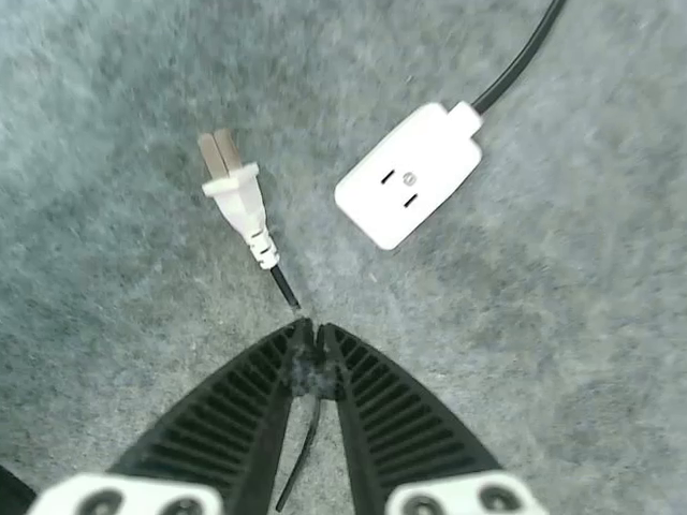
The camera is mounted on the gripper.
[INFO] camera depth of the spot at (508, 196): 19.2 cm
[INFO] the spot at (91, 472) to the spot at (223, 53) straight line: 19.2 cm
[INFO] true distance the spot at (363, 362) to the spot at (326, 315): 9.1 cm
